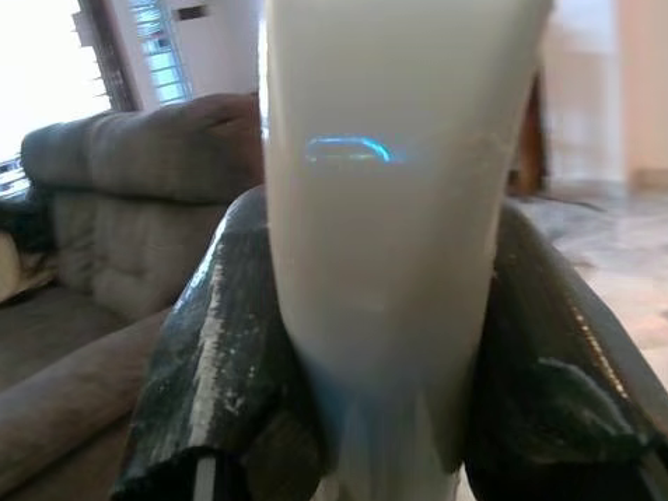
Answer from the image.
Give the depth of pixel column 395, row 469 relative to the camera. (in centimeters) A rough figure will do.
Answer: 7 centimeters
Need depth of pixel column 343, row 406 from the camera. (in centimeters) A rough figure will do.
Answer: 6 centimeters
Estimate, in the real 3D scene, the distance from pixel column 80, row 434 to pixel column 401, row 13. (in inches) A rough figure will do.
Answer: 39 inches
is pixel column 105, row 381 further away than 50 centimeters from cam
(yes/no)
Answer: yes
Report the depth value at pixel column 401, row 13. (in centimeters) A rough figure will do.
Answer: 6 centimeters
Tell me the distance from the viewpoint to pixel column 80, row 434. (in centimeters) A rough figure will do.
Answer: 90 centimeters
